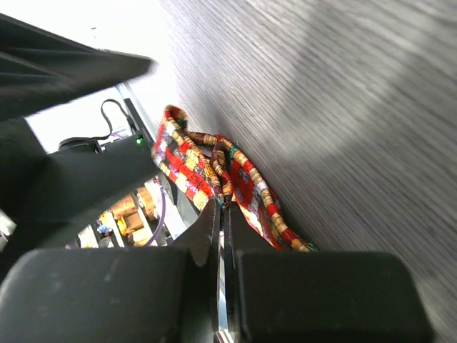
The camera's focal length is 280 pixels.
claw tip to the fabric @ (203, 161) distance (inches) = 1
